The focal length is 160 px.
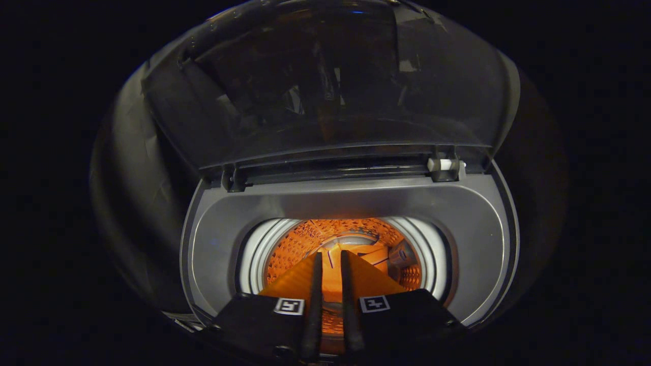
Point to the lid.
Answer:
(325, 81)

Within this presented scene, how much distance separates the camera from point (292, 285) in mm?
81

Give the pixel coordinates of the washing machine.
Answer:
(214, 244)

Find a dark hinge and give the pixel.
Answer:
(231,179)

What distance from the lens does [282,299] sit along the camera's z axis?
0.059 m

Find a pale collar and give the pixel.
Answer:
(254,259)

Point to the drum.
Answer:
(300, 242)

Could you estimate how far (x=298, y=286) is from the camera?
8.0 centimetres
